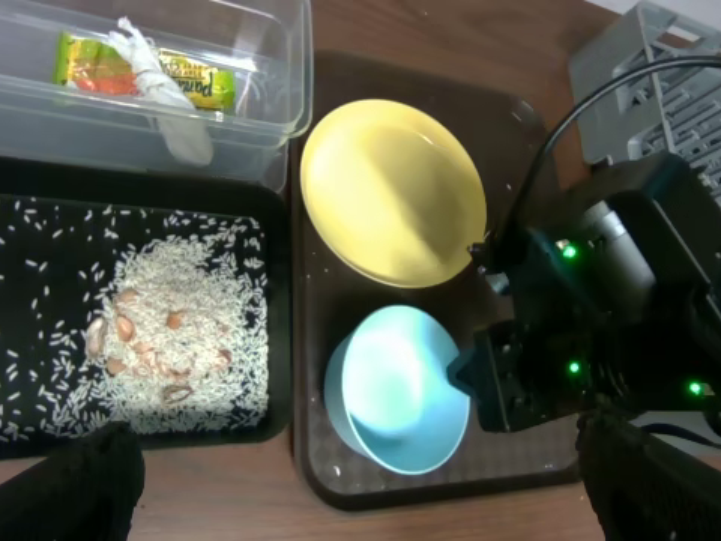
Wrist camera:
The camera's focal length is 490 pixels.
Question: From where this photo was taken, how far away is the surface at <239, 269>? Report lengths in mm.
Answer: 383mm

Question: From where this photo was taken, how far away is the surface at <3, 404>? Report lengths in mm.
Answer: 303mm

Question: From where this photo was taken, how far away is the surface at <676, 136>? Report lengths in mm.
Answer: 634mm

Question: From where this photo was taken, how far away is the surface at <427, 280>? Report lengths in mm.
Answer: 436mm

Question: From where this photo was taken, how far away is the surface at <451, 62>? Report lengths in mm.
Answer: 546mm

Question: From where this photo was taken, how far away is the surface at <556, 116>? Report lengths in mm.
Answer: 588mm

